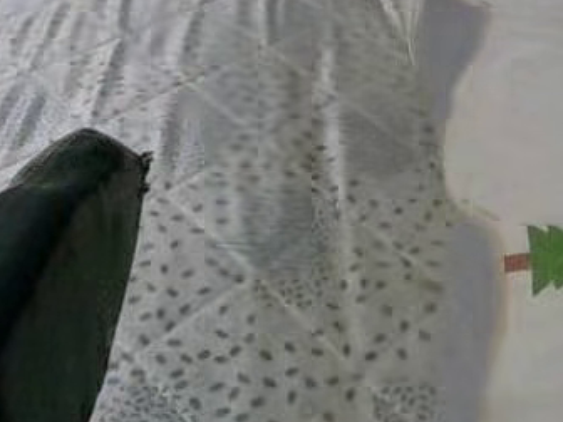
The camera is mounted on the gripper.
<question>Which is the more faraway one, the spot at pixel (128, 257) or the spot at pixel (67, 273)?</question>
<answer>spot at pixel (128, 257)</answer>
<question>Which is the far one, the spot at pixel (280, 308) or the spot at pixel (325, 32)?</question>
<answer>spot at pixel (325, 32)</answer>
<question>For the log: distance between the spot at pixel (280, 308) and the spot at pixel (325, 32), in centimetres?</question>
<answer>33.4</answer>
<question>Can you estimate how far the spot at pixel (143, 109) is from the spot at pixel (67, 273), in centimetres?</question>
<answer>53.8</answer>
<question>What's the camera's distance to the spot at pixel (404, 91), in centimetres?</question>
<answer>63.0</answer>
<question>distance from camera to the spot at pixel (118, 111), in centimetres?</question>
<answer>59.2</answer>
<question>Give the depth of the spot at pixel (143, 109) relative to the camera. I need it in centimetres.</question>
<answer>59.5</answer>
